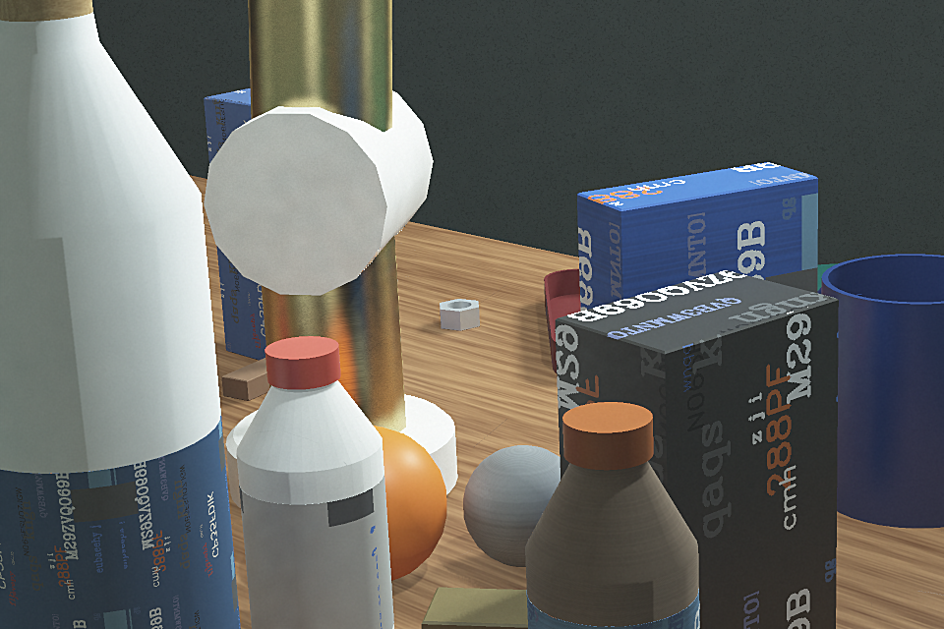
Depth to point <844, 464>, please. Report lengths in cm. Roughly is fine. Reply in plain English.
Answer: Point <844, 464> has a depth from the camera of 93 centimeters.
What distance separates the nut at <459, 314> from the camera, in cm? Roughly is fine. Reply in plain English.
Answer: The camera sees the nut at <459, 314> at a depth of 126 centimeters.
The mug at <890, 388> and the bottle at <611, 534>: which one is nearer to the camera? Reply in plain English.
Answer: Between the mug at <890, 388> and the bottle at <611, 534>, the one closer to the camera is the bottle.
Which of point <386, 586> and point <117, 523> is at the greater distance from the camera? Reply in plain English.
Answer: Given point <386, 586> and point <117, 523>, the farther one from the lens is point <386, 586>.
